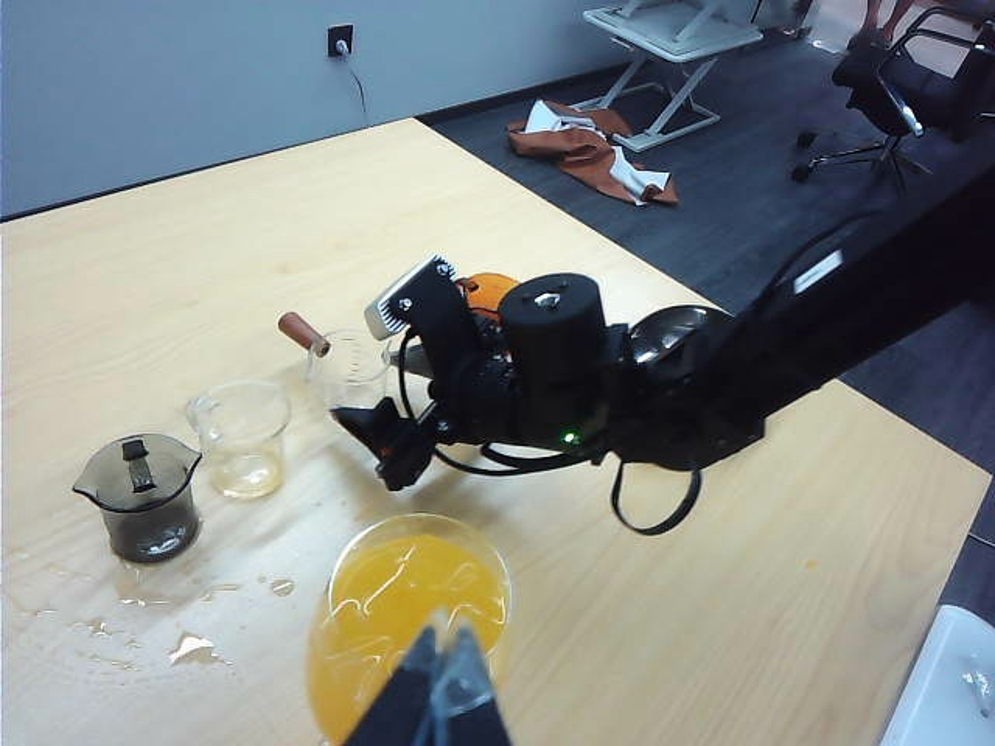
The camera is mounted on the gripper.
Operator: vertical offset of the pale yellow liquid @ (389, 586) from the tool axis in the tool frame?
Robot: The up/down move of the end effector in its own frame that lines it up with the pale yellow liquid @ (389, 586) is 12.1 cm down.
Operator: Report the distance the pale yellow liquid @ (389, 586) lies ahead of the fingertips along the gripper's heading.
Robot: The fingertips would draw level with the pale yellow liquid @ (389, 586) after a forward move of 13.0 cm.
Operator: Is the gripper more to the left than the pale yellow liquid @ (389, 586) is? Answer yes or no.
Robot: no
